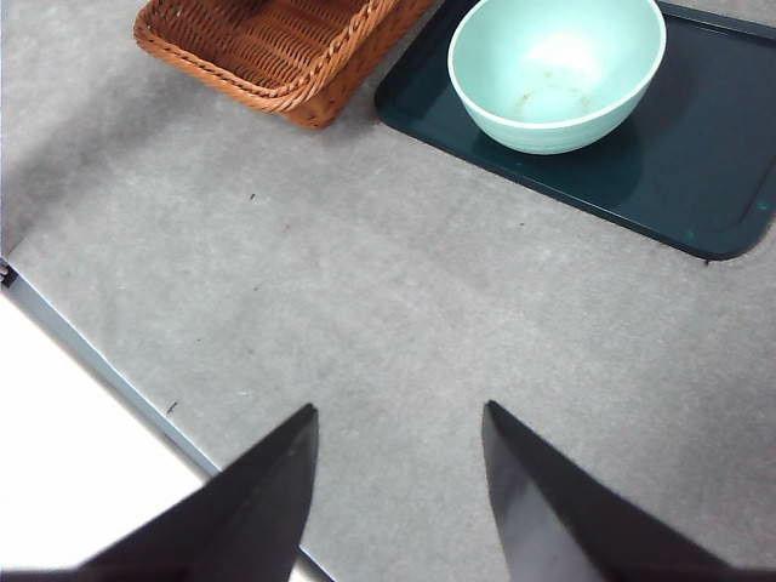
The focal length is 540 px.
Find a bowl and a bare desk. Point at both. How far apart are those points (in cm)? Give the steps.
Bowl: pixel (557, 67), depth ≈ 37.2 cm
Bare desk: pixel (363, 267), depth ≈ 35.7 cm
Difference across the image ≈ 18.9 cm
Depth difference = 37.2 - 35.7 = 1.5 cm
Total distance = √(difference across the image² + depth difference²) = √(18.9² + 1.5²) = 19.0 cm
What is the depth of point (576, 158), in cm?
34.6
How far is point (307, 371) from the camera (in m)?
0.338
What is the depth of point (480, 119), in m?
0.322
